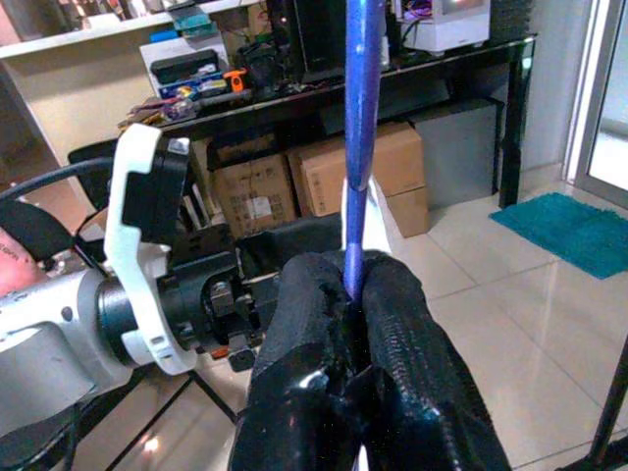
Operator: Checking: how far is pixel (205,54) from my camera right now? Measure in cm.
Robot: Depth: 126.1 cm.
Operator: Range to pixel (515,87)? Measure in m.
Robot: It's roughly 1.249 m from the lens.
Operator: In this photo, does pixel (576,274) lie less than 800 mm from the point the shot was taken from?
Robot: No.
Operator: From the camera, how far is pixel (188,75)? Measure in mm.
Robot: The camera is 1276 mm from pixel (188,75).
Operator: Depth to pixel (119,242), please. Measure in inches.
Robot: The camera is 6.7 in from pixel (119,242).
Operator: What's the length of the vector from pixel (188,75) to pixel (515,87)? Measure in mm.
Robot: About 1052 mm.
